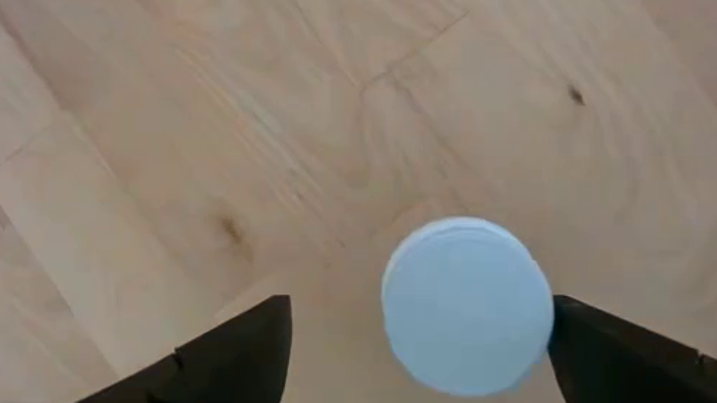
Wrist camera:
- the pill bottle from gripper fingertips (centimetres): 1.6
